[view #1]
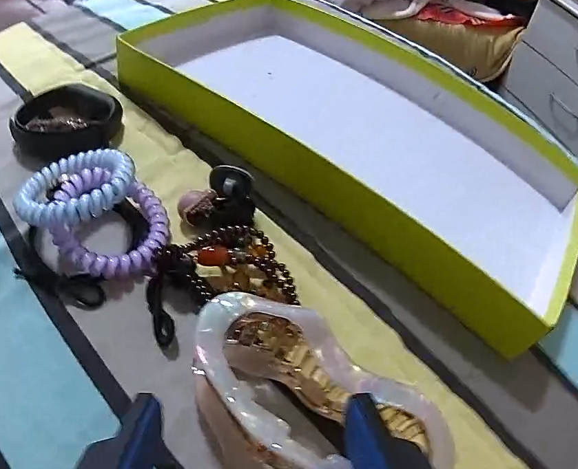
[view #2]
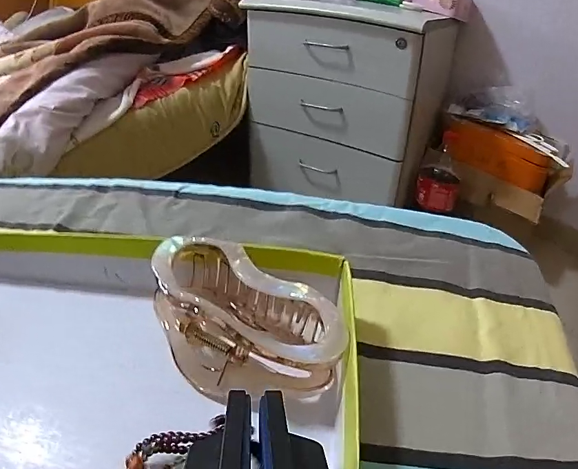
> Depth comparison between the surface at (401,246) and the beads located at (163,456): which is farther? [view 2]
From the camera's viewpoint, the farther of the surface at (401,246) and the beads located at (163,456) is the surface at (401,246).
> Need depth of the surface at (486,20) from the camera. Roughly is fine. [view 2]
The range from the camera to the surface at (486,20) is 987 millimetres.
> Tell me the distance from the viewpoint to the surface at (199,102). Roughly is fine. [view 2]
The z-distance from the camera to the surface at (199,102) is 887 millimetres.
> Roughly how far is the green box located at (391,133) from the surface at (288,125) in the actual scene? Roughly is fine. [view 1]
Taking depth into account, the green box located at (391,133) and the surface at (288,125) are 66 millimetres apart.
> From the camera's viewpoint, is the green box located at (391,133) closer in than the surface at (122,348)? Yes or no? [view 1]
no
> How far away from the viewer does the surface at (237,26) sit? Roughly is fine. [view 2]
Relative to the camera, the surface at (237,26) sits at a depth of 950 millimetres.
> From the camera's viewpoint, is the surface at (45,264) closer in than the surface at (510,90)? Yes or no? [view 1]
yes
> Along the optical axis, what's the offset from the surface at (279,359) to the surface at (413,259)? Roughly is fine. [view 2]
Seen from the camera, the surface at (413,259) lies further off than the surface at (279,359) by about 97 millimetres.
